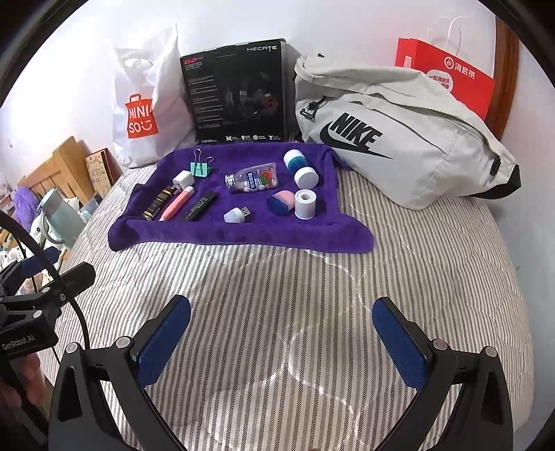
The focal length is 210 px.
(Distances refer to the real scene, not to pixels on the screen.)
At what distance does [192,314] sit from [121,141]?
464mm

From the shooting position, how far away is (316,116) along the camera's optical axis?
352 mm

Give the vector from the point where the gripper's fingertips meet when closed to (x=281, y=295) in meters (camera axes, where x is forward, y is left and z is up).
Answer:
(0.105, 0.001, -0.029)

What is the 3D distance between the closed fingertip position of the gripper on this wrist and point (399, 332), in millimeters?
73

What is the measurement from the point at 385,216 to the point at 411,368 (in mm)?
273

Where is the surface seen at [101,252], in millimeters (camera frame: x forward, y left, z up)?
(284, 327, -30)

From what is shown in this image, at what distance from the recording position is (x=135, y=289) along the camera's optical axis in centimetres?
24.1

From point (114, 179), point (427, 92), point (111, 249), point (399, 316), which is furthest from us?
point (114, 179)

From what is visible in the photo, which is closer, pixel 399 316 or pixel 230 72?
pixel 399 316

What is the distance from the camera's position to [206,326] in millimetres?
212

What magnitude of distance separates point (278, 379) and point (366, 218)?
0.242 metres

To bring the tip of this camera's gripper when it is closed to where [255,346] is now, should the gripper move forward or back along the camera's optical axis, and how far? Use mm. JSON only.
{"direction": "forward", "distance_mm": 68}

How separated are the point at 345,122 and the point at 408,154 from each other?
11.9 cm

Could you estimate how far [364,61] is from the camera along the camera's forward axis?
31.6 cm

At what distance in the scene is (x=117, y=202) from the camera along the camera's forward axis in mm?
368

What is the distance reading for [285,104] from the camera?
1.228ft

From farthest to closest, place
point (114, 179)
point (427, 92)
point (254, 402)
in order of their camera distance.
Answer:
point (114, 179) → point (427, 92) → point (254, 402)

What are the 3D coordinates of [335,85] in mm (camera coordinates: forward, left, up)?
(292, -92, 257)

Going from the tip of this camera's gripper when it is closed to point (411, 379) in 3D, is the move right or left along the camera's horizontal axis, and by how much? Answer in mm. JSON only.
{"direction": "right", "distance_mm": 51}

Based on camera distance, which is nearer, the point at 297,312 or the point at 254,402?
the point at 254,402

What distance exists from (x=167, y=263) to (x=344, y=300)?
9.24 inches

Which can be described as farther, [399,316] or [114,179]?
[114,179]

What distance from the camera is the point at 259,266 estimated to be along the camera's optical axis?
25.8 centimetres

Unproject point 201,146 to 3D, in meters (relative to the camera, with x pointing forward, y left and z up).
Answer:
(0.389, 0.166, 0.183)

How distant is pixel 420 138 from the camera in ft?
0.739

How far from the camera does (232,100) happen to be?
36.7 centimetres

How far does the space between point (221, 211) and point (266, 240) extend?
99 millimetres
